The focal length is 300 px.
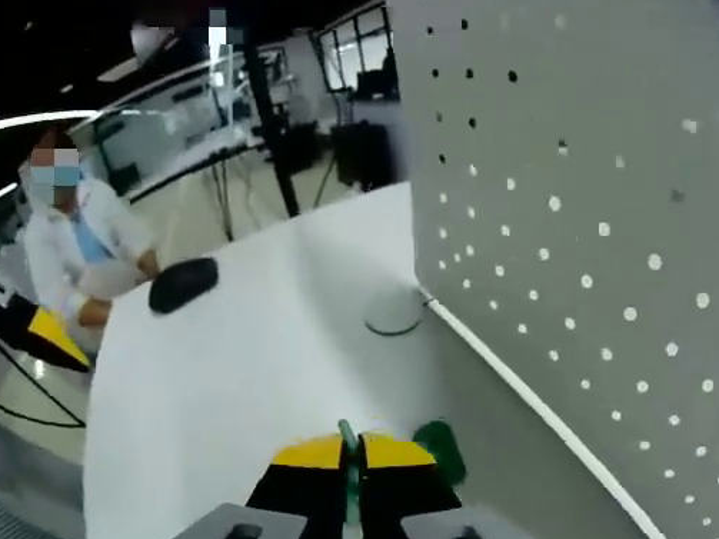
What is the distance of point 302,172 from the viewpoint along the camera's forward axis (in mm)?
3290

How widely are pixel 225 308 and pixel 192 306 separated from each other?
0.050m

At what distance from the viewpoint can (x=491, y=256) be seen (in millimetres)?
162

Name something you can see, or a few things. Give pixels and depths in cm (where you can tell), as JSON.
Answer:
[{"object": "plate", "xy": [393, 318], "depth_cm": 24.7}, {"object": "green hook assembly", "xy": [348, 439]}]

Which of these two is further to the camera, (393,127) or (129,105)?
(129,105)

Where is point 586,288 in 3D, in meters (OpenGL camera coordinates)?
(0.100, -0.006, -0.106)

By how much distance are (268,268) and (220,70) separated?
5455 mm

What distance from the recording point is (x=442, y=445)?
0.146 metres

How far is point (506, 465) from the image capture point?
0.134 meters

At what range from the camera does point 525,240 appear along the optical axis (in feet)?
0.439

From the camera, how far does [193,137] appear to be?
14.313 ft

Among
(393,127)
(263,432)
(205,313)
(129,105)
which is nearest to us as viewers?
(263,432)

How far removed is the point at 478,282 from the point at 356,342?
0.345ft

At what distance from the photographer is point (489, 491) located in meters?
0.124

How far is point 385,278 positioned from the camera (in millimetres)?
293

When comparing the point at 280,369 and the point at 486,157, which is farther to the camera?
the point at 280,369

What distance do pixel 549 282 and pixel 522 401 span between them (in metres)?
0.091

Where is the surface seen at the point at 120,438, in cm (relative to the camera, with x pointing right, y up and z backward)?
(-20.7, -14.1, -16.9)
